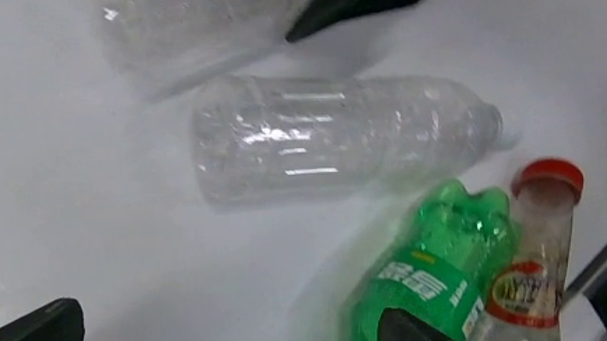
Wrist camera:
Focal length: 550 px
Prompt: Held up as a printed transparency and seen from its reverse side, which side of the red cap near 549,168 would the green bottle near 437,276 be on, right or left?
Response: right

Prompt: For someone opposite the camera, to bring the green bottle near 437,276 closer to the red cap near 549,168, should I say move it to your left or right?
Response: left

